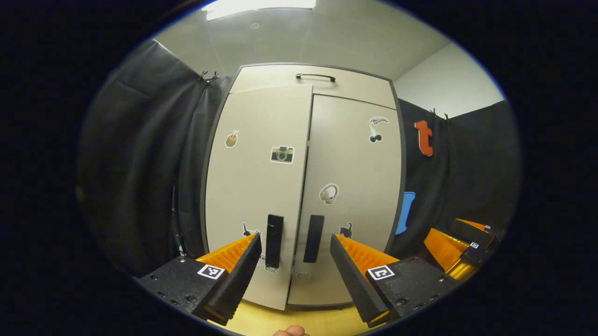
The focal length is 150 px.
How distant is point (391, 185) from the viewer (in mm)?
286

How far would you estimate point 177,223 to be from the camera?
0.565 meters

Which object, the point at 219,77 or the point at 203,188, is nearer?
the point at 203,188

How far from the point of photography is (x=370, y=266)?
7.5 cm

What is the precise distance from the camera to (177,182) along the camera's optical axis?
23.39 inches

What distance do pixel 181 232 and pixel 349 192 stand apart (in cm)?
88.4

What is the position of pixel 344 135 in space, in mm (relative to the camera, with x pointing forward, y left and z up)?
(299, -96, 83)

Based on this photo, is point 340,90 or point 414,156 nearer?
point 340,90

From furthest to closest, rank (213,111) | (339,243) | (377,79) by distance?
(213,111) → (377,79) → (339,243)

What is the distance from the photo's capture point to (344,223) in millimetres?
281

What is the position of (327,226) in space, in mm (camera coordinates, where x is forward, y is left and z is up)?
(281, -58, -130)

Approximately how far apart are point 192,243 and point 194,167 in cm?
50.9

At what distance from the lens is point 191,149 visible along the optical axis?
2.134 ft

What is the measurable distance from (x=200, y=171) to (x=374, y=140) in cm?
79.1

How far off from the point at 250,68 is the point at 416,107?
2.826ft

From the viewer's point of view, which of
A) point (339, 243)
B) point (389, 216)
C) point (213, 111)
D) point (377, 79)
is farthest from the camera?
point (213, 111)

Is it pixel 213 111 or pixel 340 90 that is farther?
pixel 213 111

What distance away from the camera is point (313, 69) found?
340 mm

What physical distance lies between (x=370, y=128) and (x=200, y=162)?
78.6cm

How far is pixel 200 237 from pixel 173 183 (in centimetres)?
37.4

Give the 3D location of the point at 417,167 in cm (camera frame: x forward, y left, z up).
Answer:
(57.6, -59.6, 1.2)

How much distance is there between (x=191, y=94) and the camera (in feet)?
1.996

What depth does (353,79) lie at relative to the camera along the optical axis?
0.323 m
